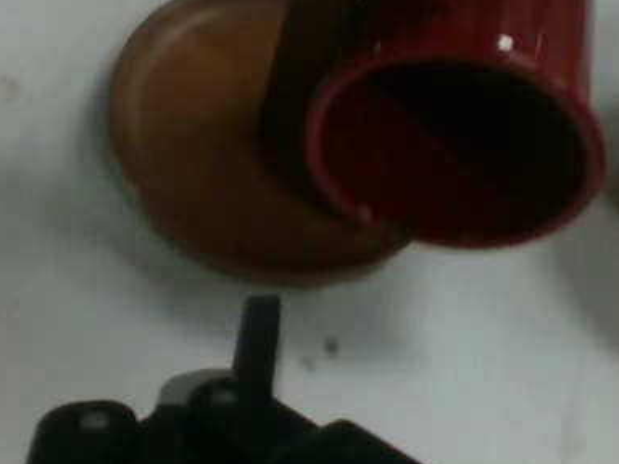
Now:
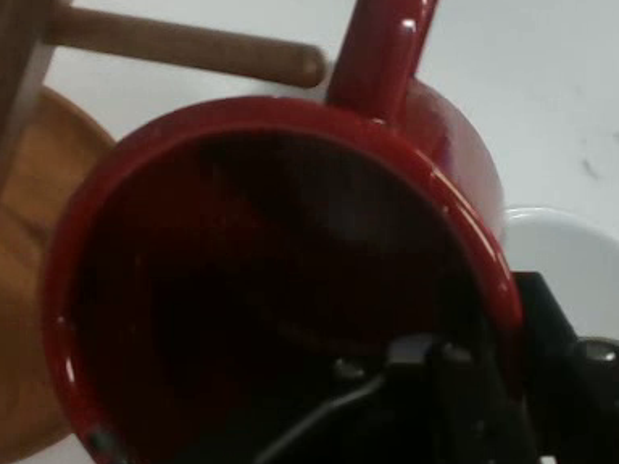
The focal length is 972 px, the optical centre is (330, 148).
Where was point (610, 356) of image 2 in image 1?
on the gripper
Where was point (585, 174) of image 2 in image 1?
out of view
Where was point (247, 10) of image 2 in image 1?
out of view
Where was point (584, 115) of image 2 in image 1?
out of view
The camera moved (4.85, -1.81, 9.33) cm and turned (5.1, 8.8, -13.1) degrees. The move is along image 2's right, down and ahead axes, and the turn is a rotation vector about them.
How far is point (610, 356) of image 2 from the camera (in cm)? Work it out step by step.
In image 1: it moves with the camera, so can't triangulate
Estimated depth ~ 13.9 cm
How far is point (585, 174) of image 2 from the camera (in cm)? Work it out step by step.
In image 1: out of view, so can't triangulate
Estimated depth ~ 51.3 cm
